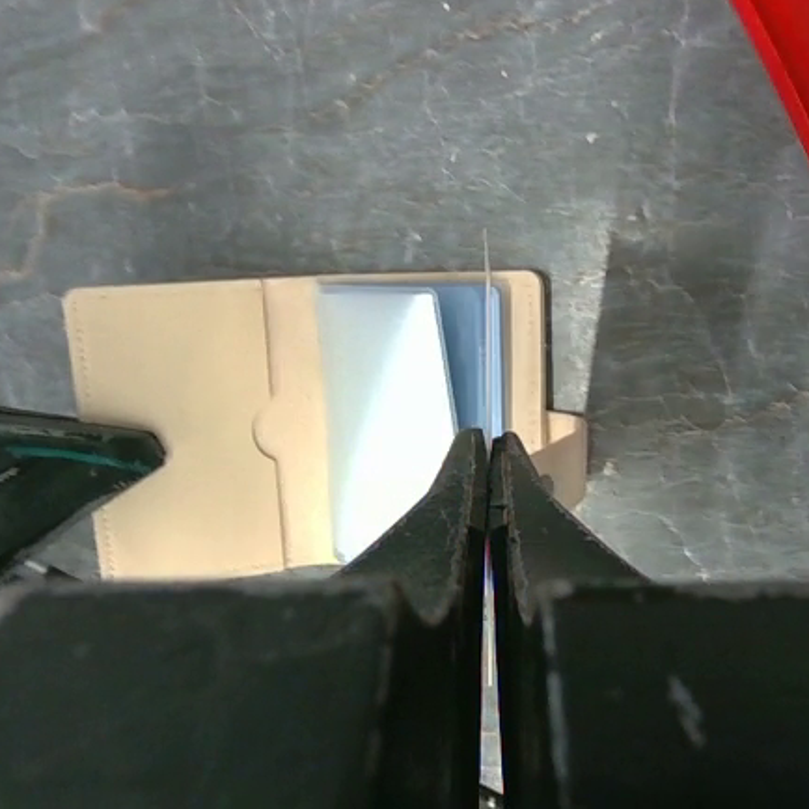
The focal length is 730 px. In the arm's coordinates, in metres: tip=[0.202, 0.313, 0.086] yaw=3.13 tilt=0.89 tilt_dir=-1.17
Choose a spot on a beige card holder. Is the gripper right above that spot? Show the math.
Beige card holder: pixel (209, 366)
Going straight down, the gripper lands at: (600, 402)
Error right in the picture ≈ -0.120 m
Error up in the picture ≈ 0.010 m
Picture right, in the arm's axes = (cos(yaw), sin(yaw)) = (cos(3.13), sin(3.13)) = (-1.000, 0.012)
Picture up, in the arm's axes = (-sin(yaw), cos(yaw)) = (-0.012, -1.000)
Move = error right * picture right + error up * picture up = -0.120 * (-1.000, 0.012) + 0.010 * (-0.012, -1.000) = (0.120, -0.011) m
New position = tip + move = (0.202, 0.313) + (0.120, -0.011) = (0.322, 0.302) m
Length of the move = sqrt(0.120^2 + (-0.011)^2) = 0.121 m
Lined up (within 0.02 m)? 0.121 >= 0.02, so no
